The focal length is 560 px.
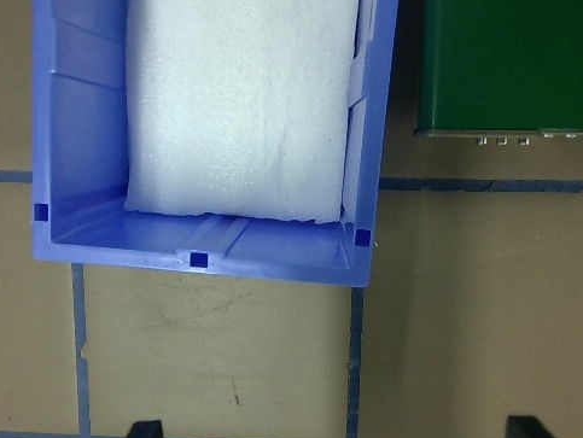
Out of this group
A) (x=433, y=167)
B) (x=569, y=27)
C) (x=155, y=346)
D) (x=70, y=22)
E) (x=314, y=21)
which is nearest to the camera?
(x=70, y=22)

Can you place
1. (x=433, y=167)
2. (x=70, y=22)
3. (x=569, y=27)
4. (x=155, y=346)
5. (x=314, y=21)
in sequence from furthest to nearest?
1. (x=155, y=346)
2. (x=433, y=167)
3. (x=314, y=21)
4. (x=569, y=27)
5. (x=70, y=22)

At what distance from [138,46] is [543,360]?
416mm

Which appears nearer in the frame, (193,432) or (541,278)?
(541,278)

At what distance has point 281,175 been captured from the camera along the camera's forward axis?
426mm

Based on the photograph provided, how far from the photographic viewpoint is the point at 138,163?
0.43 m

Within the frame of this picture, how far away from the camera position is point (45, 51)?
31.4 centimetres

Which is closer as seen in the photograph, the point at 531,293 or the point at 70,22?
the point at 70,22

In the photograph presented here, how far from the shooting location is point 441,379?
48.3cm

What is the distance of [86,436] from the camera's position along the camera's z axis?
0.50 metres

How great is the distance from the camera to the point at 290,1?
1.339 ft

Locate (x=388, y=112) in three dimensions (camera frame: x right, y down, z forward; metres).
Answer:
(0.077, -0.085, 0.450)

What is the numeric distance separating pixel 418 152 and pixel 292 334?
0.611ft

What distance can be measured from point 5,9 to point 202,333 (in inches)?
12.19

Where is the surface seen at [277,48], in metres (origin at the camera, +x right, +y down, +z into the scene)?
(-0.011, -0.125, 0.413)

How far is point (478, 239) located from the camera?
18.26 inches

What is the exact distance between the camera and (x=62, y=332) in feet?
1.60

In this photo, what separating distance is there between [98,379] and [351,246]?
0.29 m

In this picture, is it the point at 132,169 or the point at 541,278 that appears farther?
the point at 541,278

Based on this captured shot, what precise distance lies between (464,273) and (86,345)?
333 millimetres

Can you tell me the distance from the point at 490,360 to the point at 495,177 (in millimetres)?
156

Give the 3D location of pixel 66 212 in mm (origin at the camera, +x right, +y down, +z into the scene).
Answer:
(-139, -4, 345)

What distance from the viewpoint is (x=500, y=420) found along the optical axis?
48.7 cm
